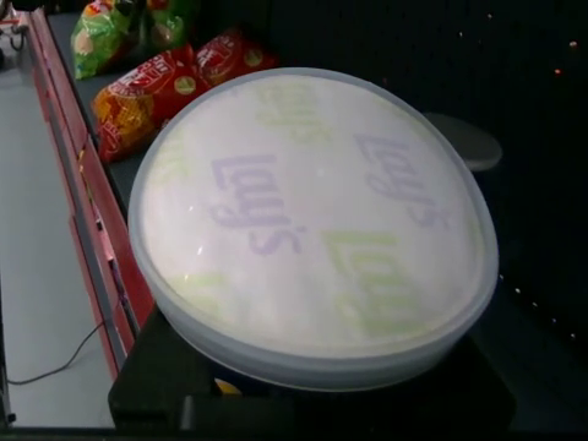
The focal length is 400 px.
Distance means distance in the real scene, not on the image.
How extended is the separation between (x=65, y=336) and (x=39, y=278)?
0.28 metres

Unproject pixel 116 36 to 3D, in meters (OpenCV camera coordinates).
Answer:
(-0.333, -0.346, 0.714)

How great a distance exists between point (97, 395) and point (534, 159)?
120.4cm

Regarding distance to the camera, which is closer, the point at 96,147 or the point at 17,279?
the point at 96,147

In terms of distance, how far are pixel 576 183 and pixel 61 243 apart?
1.58 metres

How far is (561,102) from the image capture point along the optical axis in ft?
1.08

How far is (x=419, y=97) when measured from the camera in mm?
438

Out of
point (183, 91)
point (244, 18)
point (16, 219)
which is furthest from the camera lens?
point (16, 219)

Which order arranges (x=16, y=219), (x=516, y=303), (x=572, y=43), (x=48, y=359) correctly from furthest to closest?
(x=16, y=219) → (x=48, y=359) → (x=516, y=303) → (x=572, y=43)

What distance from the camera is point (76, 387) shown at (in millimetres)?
1099

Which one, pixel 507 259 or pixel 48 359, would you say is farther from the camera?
pixel 48 359

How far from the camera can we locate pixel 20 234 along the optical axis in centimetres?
145.7

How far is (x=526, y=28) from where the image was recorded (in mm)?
334

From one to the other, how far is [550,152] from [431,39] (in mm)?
155

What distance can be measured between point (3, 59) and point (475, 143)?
10.036 ft

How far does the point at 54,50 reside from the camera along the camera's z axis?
79.2 centimetres

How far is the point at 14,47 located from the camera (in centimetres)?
252.9

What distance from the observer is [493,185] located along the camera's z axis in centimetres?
39.4

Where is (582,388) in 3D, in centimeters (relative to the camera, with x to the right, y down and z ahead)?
(24.2, 14.3, 36.2)

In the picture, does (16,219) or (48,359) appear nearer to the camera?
(48,359)

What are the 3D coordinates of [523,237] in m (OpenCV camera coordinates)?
(0.205, 0.015, 0.382)

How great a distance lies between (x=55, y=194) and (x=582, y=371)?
1814 millimetres

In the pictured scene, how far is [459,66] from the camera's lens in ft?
1.28
